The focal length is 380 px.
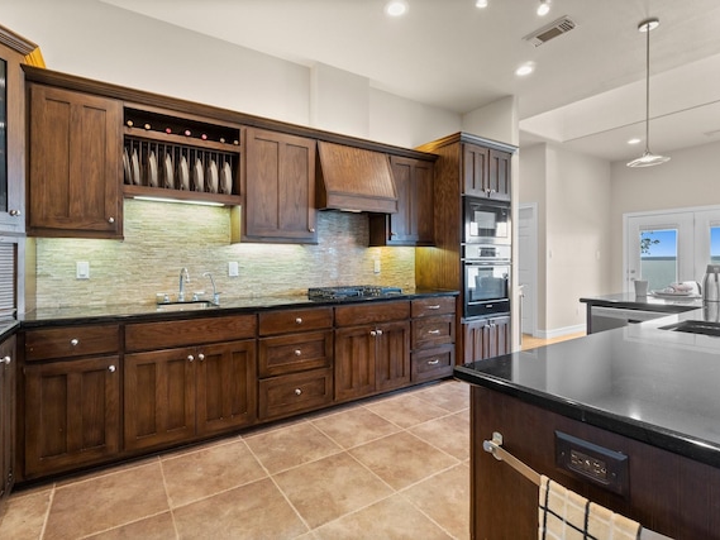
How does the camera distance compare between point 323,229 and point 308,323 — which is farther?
point 323,229

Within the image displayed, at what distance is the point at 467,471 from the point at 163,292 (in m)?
2.54

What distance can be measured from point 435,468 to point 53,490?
7.17 feet

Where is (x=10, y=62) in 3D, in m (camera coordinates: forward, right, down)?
(2.07, -1.96, -1.16)

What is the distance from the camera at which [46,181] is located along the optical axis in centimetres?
231

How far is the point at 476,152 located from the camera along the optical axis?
4.09m

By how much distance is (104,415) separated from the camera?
7.31ft

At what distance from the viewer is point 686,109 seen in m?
4.98

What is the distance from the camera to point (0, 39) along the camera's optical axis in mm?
2002

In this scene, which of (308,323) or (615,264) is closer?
(308,323)

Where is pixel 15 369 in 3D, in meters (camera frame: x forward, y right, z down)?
(1.99, -1.85, 0.54)

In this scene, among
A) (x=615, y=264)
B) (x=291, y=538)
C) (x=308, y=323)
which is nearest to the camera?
(x=291, y=538)

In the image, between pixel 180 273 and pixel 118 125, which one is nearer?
pixel 118 125

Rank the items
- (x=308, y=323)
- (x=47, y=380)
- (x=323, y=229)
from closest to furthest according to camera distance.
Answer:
(x=47, y=380), (x=308, y=323), (x=323, y=229)

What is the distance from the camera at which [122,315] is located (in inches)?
89.3

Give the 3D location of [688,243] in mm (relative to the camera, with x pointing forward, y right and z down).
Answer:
(6504, 5475, -442)

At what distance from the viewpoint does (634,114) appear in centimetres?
534

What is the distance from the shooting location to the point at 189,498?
2.01 metres

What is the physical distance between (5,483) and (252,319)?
1.51 meters

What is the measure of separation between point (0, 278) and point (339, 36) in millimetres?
2997

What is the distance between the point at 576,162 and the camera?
22.4 feet

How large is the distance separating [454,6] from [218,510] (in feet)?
12.0

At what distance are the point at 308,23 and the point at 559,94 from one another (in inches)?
120
